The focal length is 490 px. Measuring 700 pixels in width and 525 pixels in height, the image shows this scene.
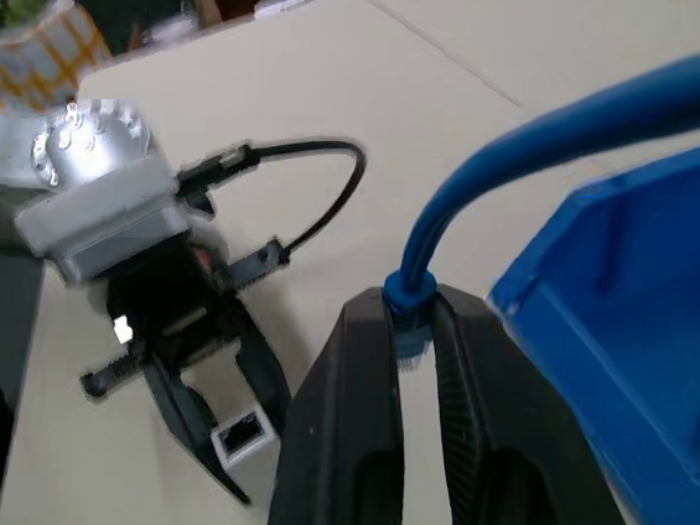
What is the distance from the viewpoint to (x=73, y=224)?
15.2cm

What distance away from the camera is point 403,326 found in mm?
95

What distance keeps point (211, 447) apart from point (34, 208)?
10.2cm

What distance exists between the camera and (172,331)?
20.0 centimetres

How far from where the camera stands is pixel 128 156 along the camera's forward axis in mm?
220

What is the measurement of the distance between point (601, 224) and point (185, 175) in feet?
0.554

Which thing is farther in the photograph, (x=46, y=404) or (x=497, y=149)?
(x=46, y=404)

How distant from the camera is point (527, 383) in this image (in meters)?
0.067

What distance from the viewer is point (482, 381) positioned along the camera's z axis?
6.6 cm

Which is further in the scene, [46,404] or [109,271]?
[46,404]

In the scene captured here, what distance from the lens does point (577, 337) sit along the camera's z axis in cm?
18.7

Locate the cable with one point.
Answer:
(550, 140)

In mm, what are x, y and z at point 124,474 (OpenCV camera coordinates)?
(-113, 106, 246)

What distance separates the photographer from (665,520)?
0.163 meters

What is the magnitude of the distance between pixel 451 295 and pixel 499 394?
2.6 centimetres

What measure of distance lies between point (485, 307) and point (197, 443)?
0.139 meters

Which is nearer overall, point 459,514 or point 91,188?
point 459,514

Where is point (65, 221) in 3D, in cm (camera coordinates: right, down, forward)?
(-8.7, -1.3, 15.1)
